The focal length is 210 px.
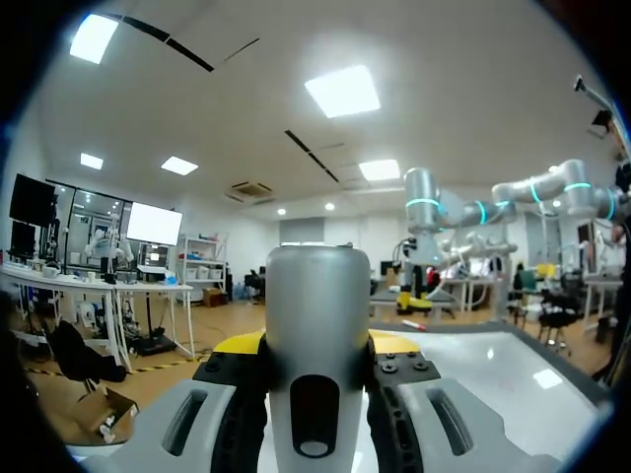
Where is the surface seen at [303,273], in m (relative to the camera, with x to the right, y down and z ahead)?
(-0.007, 0.011, 0.079)

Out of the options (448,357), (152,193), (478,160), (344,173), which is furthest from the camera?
(152,193)

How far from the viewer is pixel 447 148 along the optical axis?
2.325 metres

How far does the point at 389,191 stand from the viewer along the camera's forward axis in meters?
3.940

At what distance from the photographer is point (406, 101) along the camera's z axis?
165.6 cm

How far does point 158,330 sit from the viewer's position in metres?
1.816

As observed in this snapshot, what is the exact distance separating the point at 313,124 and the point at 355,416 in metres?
2.627

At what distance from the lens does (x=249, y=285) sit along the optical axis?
4.791 m

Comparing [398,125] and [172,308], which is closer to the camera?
[172,308]

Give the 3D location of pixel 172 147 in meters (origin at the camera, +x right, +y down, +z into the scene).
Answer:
(-2.235, -1.456, 2.311)

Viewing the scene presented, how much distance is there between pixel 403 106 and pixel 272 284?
241.5 cm

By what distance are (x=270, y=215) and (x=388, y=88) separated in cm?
456.2

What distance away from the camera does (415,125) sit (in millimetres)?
2029

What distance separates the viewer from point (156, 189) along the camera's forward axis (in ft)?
12.117

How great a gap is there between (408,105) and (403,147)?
836 millimetres

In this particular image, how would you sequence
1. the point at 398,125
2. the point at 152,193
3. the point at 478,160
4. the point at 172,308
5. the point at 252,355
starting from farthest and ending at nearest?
the point at 152,193 > the point at 478,160 > the point at 398,125 > the point at 172,308 > the point at 252,355

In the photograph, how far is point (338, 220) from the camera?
5.468 meters

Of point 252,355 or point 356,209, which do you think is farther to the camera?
point 356,209

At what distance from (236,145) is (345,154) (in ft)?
5.245

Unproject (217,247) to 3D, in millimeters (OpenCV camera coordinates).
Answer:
(-2548, 100, 4734)

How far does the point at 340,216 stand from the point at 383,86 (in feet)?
13.146

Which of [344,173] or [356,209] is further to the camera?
[356,209]

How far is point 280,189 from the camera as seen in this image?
4269 millimetres
